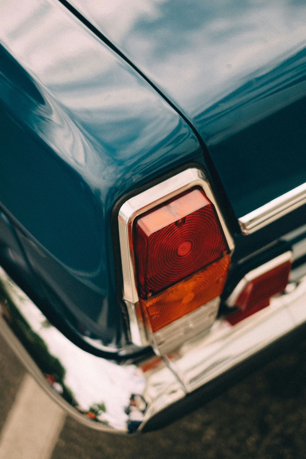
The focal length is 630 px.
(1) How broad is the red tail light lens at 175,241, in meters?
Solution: About 0.121 m.
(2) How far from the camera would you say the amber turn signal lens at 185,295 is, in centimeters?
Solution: About 76.6 cm.
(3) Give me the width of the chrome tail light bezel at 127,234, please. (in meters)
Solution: About 0.127 m.
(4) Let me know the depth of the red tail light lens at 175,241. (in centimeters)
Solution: About 70.1 cm.
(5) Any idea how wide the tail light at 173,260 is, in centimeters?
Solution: About 12.2 cm.
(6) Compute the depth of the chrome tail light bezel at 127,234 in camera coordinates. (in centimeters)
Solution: About 67.4 cm.
